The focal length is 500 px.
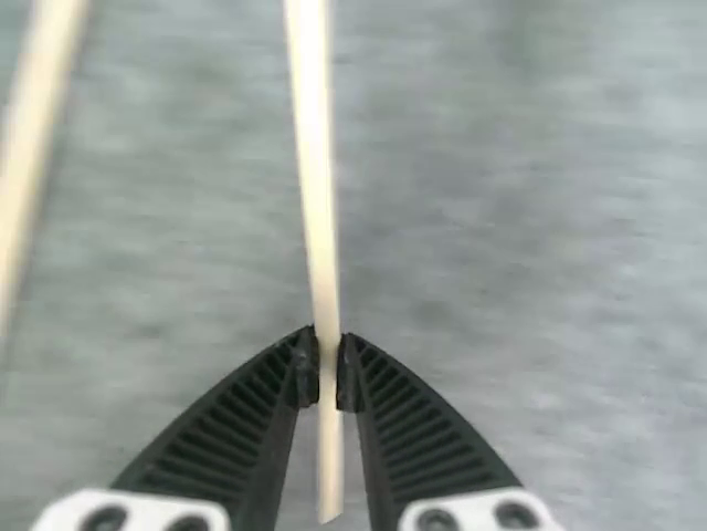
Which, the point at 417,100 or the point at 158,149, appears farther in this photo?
the point at 417,100

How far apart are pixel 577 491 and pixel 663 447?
0.142 feet

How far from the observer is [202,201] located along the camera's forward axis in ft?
0.431

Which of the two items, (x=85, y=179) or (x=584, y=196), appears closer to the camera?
(x=85, y=179)

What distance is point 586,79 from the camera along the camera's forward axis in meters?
0.179

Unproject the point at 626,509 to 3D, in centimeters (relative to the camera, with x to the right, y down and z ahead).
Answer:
(10.5, 9.7, 20.0)

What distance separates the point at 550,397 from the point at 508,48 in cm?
12.3

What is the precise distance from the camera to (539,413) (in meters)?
0.179

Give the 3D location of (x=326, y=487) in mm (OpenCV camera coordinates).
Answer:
(-12, 67, 151)

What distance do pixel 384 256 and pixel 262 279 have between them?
0.124 ft

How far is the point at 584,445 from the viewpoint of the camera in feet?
0.617

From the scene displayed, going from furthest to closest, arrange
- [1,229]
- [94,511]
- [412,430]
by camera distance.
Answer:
[1,229] → [412,430] → [94,511]

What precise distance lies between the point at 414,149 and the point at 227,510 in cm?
11.5

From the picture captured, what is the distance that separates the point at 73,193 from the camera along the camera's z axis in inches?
4.80

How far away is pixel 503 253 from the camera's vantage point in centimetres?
16.8

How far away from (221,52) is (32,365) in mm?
92

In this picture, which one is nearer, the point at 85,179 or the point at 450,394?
the point at 85,179

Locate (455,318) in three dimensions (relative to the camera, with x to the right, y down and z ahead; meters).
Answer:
(0.030, 0.017, 0.163)

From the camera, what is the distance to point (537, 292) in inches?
6.79

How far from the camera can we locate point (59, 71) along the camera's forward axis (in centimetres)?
12.0

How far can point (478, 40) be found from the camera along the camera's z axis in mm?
162

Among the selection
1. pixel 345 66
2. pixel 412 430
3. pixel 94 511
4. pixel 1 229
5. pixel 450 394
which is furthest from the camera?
pixel 450 394
